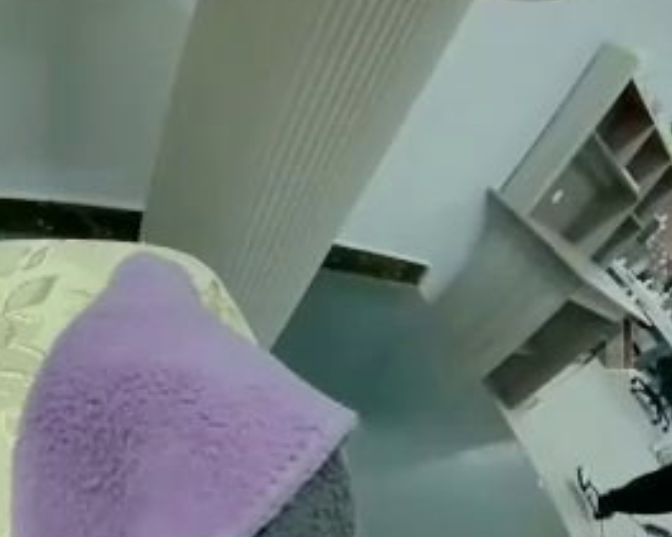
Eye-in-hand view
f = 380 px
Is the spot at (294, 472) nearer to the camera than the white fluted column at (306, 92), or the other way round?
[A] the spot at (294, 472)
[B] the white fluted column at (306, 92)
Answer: [A] the spot at (294, 472)
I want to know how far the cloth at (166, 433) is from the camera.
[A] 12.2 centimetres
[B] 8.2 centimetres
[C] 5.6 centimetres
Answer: [B] 8.2 centimetres
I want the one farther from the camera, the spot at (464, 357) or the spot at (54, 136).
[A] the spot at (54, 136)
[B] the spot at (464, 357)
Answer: [B] the spot at (464, 357)
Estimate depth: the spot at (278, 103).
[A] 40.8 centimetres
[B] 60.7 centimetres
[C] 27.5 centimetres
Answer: [A] 40.8 centimetres
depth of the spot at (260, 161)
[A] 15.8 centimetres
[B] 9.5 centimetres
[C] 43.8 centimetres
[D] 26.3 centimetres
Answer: [C] 43.8 centimetres
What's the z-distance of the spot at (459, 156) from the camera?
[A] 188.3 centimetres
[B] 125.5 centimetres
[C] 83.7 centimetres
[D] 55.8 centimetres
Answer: [B] 125.5 centimetres
